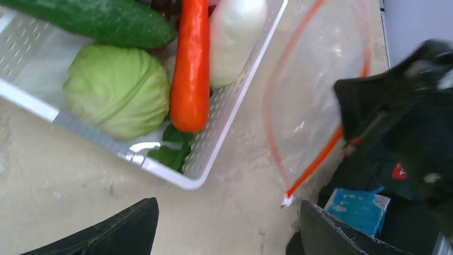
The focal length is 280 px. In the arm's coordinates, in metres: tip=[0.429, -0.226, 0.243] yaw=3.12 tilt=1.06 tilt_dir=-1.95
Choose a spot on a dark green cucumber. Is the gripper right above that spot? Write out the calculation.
Dark green cucumber: pixel (92, 19)
Where the gripper would land: (136, 197)
Error right in the image ≈ -0.065 m
Error up in the image ≈ 0.141 m
Image right, in the arm's axes = (cos(yaw), sin(yaw)) = (cos(3.12), sin(3.12)) = (-1.000, 0.022)
Image up, in the arm's axes = (-sin(yaw), cos(yaw)) = (-0.022, -1.000)
Move = error right · image right + error up · image up = -0.065 · (-1.000, 0.022) + 0.141 · (-0.022, -1.000) = (0.062, -0.142) m
Target = tip + move = (0.429, -0.226) + (0.062, -0.142) = (0.491, -0.368) m
Distance to move = √(0.062² + (-0.142)²) = 0.155 m
Lined up (within 0.02 m)? 0.155 ≥ 0.02, so no
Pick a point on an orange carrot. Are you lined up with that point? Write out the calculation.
Orange carrot: pixel (190, 65)
Where the gripper would land: (136, 197)
Error right in the image ≈ 0.027 m
Error up in the image ≈ 0.135 m
Image right, in the arm's axes = (cos(yaw), sin(yaw)) = (cos(3.12), sin(3.12)) = (-1.000, 0.022)
Image up, in the arm's axes = (-sin(yaw), cos(yaw)) = (-0.022, -1.000)
Move = error right · image right + error up · image up = 0.027 · (-1.000, 0.022) + 0.135 · (-0.022, -1.000) = (-0.030, -0.134) m
Target = tip + move = (0.429, -0.226) + (-0.030, -0.134) = (0.399, -0.360) m
Distance to move = √((-0.030)² + (-0.134)²) = 0.137 m
Lined up (within 0.02 m)? 0.137 ≥ 0.02, so no
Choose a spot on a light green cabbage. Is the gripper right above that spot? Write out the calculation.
Light green cabbage: pixel (117, 87)
Where the gripper would land: (136, 197)
Error right in the image ≈ -0.040 m
Error up in the image ≈ 0.098 m
Image right, in the arm's axes = (cos(yaw), sin(yaw)) = (cos(3.12), sin(3.12)) = (-1.000, 0.022)
Image up, in the arm's axes = (-sin(yaw), cos(yaw)) = (-0.022, -1.000)
Move = error right · image right + error up · image up = -0.040 · (-1.000, 0.022) + 0.098 · (-0.022, -1.000) = (0.038, -0.099) m
Target = tip + move = (0.429, -0.226) + (0.038, -0.099) = (0.467, -0.325) m
Distance to move = √(0.038² + (-0.099)²) = 0.106 m
Lined up (within 0.02 m)? 0.106 ≥ 0.02, so no
